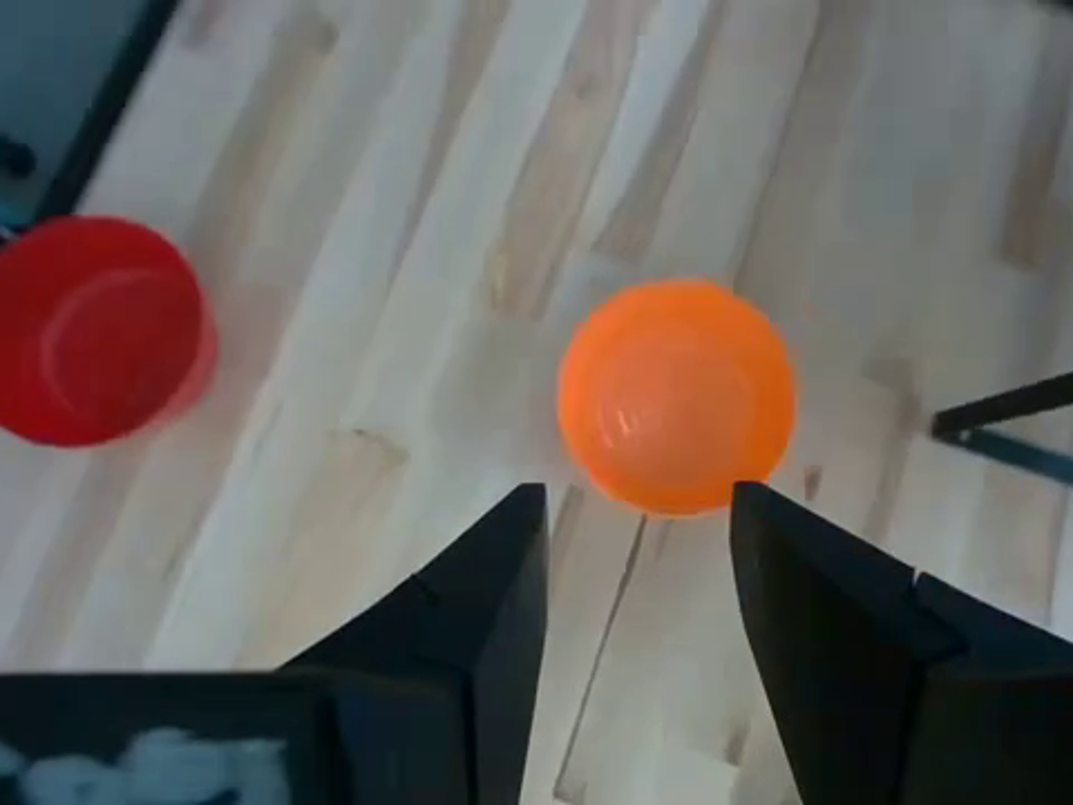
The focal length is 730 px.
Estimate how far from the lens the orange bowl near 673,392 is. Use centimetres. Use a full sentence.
The camera is separated from the orange bowl near 673,392 by 40.7 centimetres.
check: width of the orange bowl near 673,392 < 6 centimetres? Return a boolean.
false
